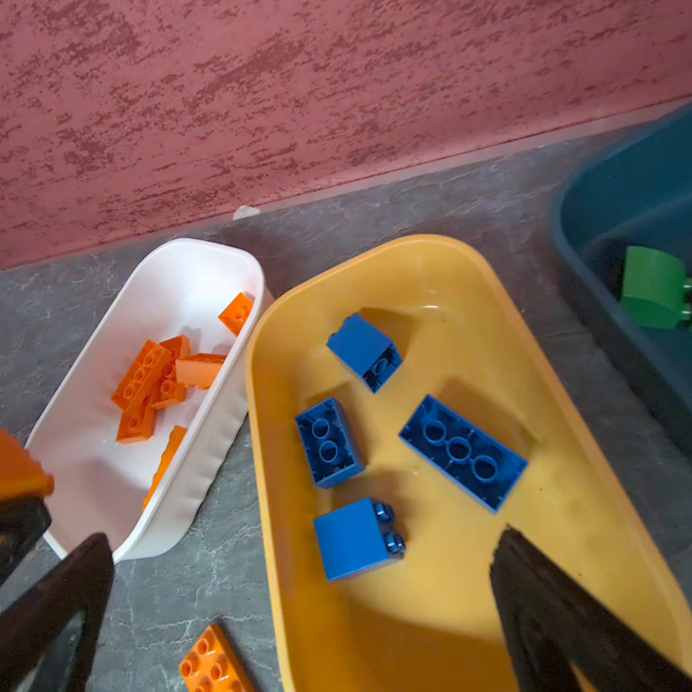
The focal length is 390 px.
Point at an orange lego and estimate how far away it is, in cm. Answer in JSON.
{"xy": [213, 669], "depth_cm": 24.3}
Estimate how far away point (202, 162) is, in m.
0.428
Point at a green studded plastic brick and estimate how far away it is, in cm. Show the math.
Pixel: (655, 279)
Edges: (622, 284), (686, 292)
Size in the image = sqrt((686 - 622)^2 + (292 - 284)^2) = 64 px
Actual size ≈ 3.5 cm
Depth = focal length * actual size / size in the image = 390 * 3.5 / 64 = 21.3 cm
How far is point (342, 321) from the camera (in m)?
0.304
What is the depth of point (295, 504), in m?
0.240
